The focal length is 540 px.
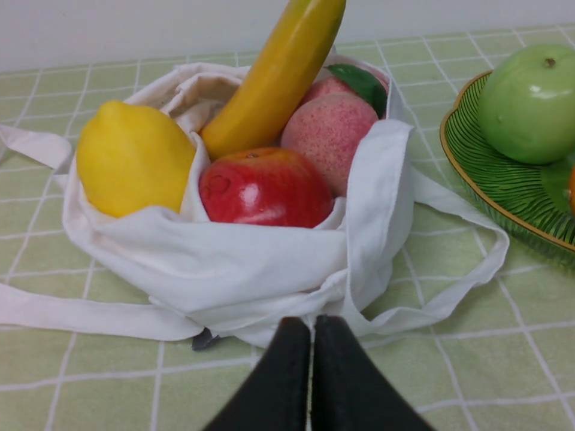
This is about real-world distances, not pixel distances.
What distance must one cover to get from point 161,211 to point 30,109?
0.284 metres

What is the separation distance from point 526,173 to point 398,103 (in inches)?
4.61

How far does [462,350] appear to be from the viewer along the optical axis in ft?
0.876

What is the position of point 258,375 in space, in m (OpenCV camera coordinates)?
(-0.005, 0.026, 0.089)

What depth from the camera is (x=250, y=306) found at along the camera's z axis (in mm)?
241

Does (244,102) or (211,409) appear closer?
(211,409)

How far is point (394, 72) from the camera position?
0.484 metres

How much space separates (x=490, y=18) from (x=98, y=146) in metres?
0.422

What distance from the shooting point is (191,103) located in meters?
0.339

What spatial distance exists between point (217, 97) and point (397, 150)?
0.144 m

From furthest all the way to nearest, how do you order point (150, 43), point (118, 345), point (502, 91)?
point (150, 43), point (502, 91), point (118, 345)

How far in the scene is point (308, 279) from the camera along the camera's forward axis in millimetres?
237

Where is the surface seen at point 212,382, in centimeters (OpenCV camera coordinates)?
(-3.6, 8.0, 26.1)

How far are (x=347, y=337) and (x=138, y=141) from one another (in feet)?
0.680

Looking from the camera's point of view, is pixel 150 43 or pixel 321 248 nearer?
pixel 321 248

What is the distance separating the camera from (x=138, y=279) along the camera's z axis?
0.252 meters

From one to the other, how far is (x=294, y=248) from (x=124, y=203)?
0.103 m

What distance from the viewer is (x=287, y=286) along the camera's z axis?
236 mm

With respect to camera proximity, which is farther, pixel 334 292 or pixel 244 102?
pixel 244 102

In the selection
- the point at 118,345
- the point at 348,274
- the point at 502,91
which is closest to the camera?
the point at 348,274

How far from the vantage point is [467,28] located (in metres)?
0.540

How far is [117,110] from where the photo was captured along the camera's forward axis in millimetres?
286

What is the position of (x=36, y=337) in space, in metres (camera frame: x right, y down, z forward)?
(-0.130, 0.064, 0.284)
